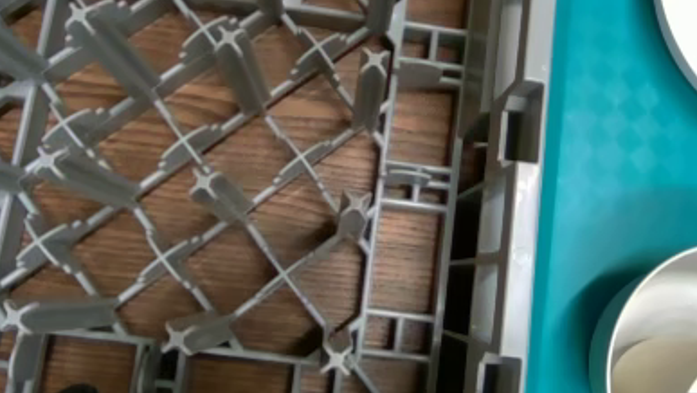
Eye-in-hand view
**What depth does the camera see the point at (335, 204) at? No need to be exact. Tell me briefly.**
It's roughly 291mm from the lens.

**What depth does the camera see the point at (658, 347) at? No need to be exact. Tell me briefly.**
It's roughly 255mm from the lens.

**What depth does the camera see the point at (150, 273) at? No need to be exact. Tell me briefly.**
It's roughly 271mm from the lens.

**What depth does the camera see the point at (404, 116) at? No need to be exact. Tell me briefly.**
It's roughly 298mm from the lens.

